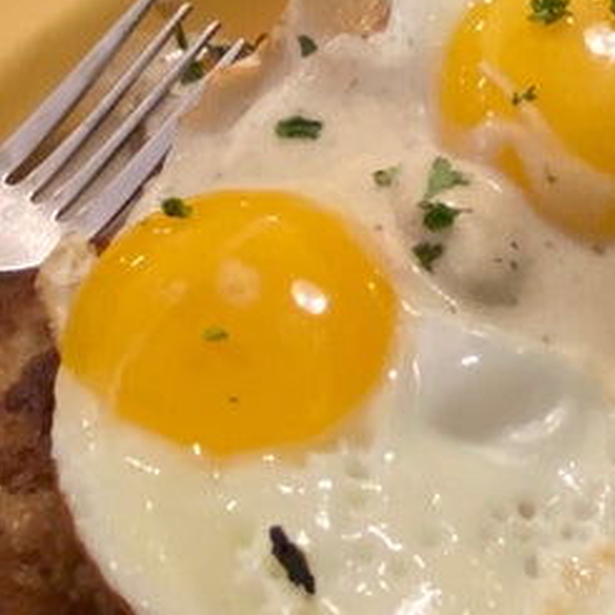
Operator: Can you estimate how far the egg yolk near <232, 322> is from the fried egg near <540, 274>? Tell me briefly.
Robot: ~4.6 centimetres
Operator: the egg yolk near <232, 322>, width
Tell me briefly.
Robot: Probably around 4.5 centimetres.
